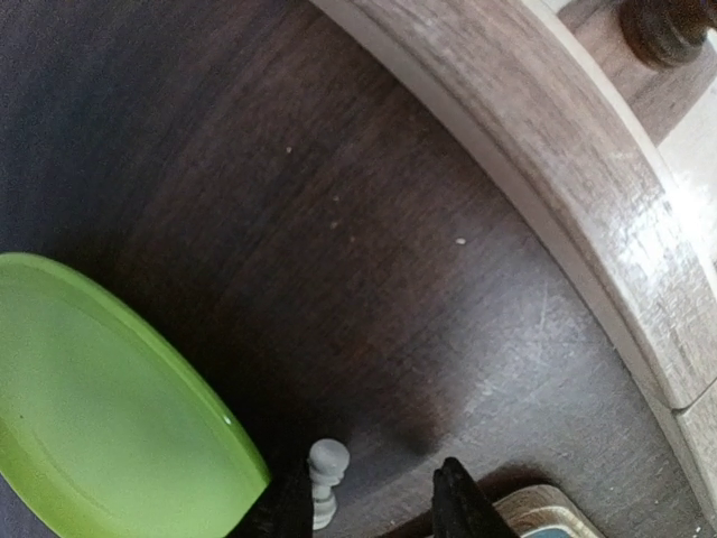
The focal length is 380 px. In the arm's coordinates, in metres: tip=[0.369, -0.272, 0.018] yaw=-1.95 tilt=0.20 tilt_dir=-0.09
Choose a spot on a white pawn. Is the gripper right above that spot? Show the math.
White pawn: pixel (327, 480)
Where the gripper would land: (374, 454)
Gap right in the picture ≈ -0.013 m
Gap up in the picture ≈ -0.003 m
Picture right, in the arm's axes = (cos(yaw), sin(yaw)) = (cos(-1.95), sin(-1.95)) = (-0.370, -0.929)
Picture up, in the arm's axes = (-sin(yaw), cos(yaw)) = (0.929, -0.370)
Move = gap right · picture right + gap up · picture up = -0.013 · (-0.370, -0.929) + (-0.003) · (0.929, -0.370) = (0.002, 0.013) m
Goal = tip + move = (0.369, -0.272) + (0.002, 0.013) = (0.371, -0.259) m
Length of the move = √(0.002² + 0.013²) = 0.013 m
Lined up (within 0.02 m)? 0.013 < 0.02, so yes
